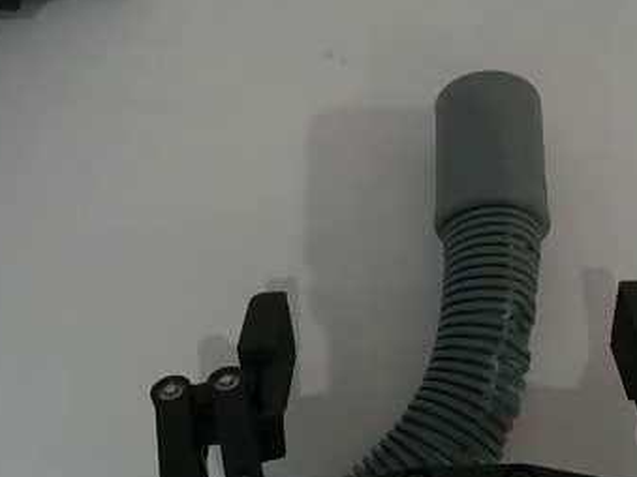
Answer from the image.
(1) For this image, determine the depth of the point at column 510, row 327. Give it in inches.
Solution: Approx. 5.8 in.
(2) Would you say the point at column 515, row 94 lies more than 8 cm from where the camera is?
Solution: Yes.
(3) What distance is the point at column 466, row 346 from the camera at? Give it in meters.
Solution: Approx. 0.150 m.
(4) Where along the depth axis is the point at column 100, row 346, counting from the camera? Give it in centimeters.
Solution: Approx. 18.7 cm.
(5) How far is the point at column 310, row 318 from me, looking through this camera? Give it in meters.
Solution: Approx. 0.182 m.
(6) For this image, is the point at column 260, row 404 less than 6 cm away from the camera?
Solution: No.
